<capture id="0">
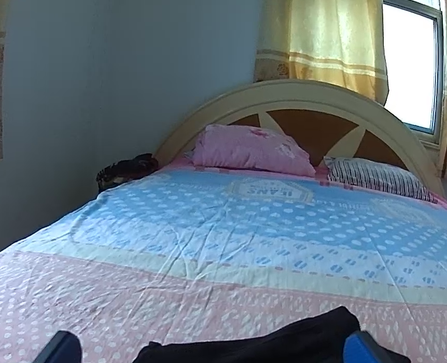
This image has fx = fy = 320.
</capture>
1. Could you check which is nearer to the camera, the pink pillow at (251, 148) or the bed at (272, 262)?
bed
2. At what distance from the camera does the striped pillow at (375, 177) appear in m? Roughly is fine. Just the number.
1.6
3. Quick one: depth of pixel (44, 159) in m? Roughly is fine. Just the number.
1.6
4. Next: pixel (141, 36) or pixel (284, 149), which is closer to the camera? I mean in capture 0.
pixel (284, 149)
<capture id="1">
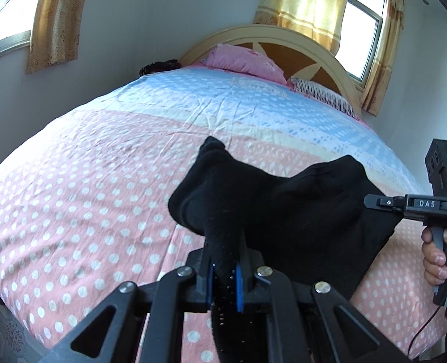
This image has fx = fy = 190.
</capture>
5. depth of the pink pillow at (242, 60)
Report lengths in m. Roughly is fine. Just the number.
1.2
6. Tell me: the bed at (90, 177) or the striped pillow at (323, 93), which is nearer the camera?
bed
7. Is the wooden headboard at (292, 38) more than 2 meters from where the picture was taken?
No.
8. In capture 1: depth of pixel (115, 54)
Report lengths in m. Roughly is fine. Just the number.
1.1
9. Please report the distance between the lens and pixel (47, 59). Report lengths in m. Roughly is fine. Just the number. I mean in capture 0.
1.5
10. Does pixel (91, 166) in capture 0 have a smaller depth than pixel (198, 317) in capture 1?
No.
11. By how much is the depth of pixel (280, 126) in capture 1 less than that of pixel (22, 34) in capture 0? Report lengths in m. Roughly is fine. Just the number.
0.8
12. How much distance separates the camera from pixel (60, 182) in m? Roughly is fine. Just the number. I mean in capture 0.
1.7
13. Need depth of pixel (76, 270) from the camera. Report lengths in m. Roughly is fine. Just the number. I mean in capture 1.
0.1
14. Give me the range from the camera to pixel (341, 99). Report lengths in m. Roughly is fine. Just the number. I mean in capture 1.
1.3
